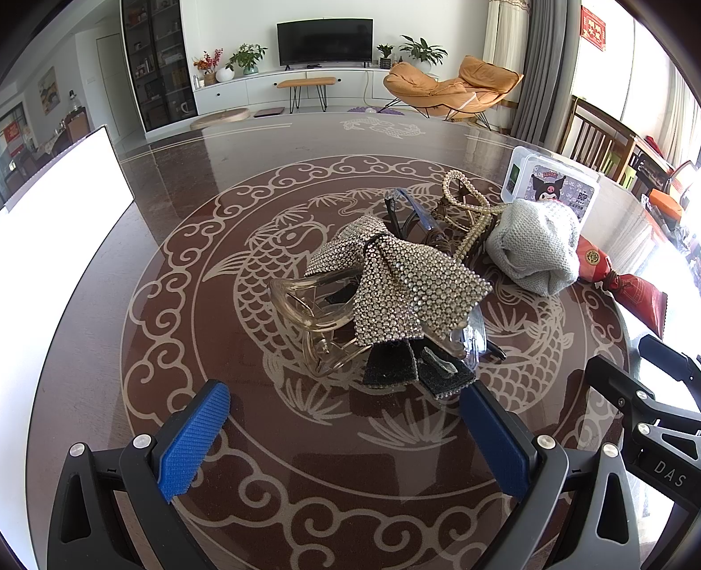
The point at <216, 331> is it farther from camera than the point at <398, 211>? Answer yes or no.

no

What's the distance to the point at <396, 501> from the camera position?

8.6 cm

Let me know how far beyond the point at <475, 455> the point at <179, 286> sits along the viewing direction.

6.0 cm

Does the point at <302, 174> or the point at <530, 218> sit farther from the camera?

the point at <302, 174>

